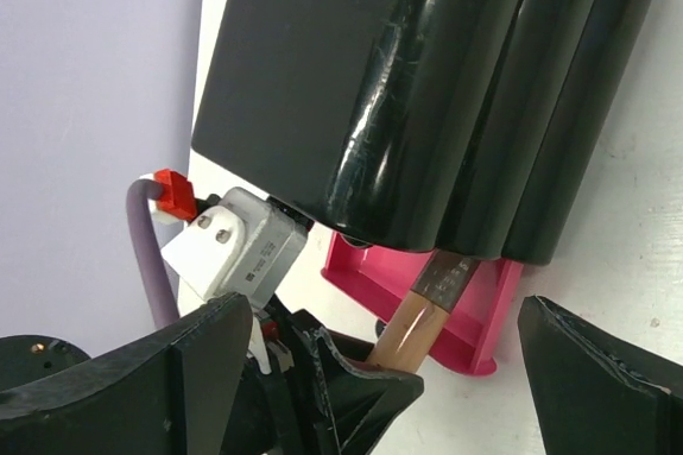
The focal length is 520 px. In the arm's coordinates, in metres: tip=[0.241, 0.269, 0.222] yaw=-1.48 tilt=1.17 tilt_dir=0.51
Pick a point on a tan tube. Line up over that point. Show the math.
Tan tube: at (419, 318)
Where the gripper would land: (639, 305)
Error right in the picture ≈ -0.102 m
Error up in the picture ≈ -0.008 m
Picture right, in the arm's axes = (cos(yaw), sin(yaw)) = (cos(-1.48), sin(-1.48)) = (0.091, -0.996)
Picture up, in the arm's axes = (-sin(yaw), cos(yaw)) = (0.996, 0.091)
Move = error right · picture right + error up · picture up = -0.102 · (0.091, -0.996) + (-0.008) · (0.996, 0.091) = (-0.017, 0.101) m
Goal = tip + move = (0.241, 0.269) + (-0.017, 0.101) = (0.224, 0.370) m
Distance to move = √((-0.017)² + 0.101²) = 0.102 m
Lined up before moving (within 0.02 m)? 0.102 ≥ 0.02, so no
